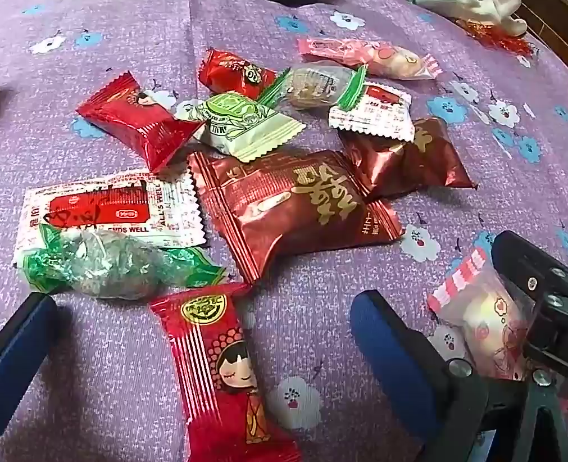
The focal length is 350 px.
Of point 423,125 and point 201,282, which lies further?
point 423,125

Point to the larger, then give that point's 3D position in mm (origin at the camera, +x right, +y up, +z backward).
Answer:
(299, 208), at (5, 7, -113)

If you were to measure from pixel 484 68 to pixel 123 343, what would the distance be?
30.9 centimetres

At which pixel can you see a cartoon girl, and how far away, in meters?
(229, 387), 0.084 meters

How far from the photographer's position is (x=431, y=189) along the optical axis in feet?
0.51

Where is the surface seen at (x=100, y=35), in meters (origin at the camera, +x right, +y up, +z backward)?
(-0.118, 0.132, -0.181)

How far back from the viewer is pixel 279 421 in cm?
9.6

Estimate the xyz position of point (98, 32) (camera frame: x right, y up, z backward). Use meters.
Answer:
(-0.121, 0.135, -0.182)

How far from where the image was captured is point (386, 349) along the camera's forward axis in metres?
0.09

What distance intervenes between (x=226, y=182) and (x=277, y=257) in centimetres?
3.2

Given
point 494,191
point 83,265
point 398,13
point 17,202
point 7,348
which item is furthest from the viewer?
point 398,13

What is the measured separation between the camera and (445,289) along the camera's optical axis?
122mm

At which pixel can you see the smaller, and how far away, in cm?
(405, 162), 13.5 cm

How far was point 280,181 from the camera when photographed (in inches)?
4.57

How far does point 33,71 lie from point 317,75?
170 millimetres

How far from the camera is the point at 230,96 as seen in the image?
139 mm

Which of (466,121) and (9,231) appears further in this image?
(466,121)

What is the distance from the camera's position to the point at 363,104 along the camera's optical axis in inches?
5.69

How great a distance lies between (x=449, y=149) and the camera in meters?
0.14

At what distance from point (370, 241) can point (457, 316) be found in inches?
1.88
